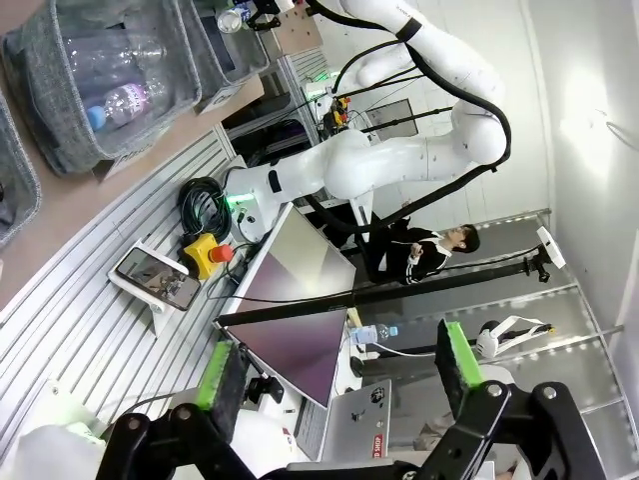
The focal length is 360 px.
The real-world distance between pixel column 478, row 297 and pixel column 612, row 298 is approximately 1.290 m.
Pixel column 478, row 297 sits 3.160 m from the camera.
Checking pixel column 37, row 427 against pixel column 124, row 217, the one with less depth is pixel column 37, row 427.
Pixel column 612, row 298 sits 2.239 m from the camera.
